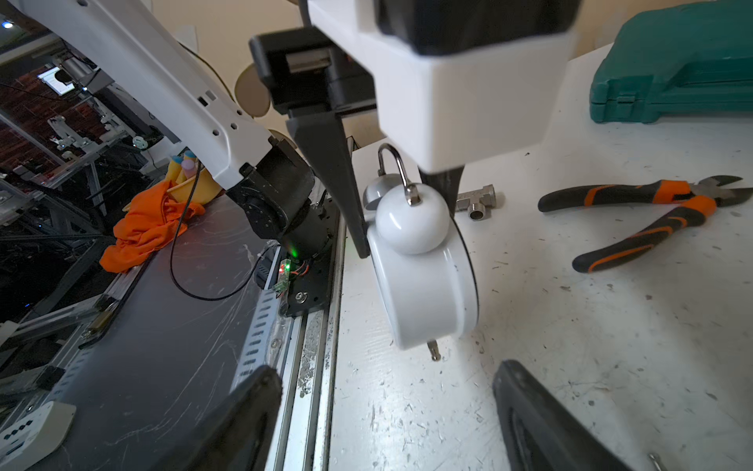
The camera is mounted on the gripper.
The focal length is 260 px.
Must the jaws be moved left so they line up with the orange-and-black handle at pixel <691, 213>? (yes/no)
no

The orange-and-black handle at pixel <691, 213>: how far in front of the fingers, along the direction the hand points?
14.2 centimetres

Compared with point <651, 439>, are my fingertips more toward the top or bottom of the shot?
top

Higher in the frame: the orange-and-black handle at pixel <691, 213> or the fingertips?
the orange-and-black handle at pixel <691, 213>

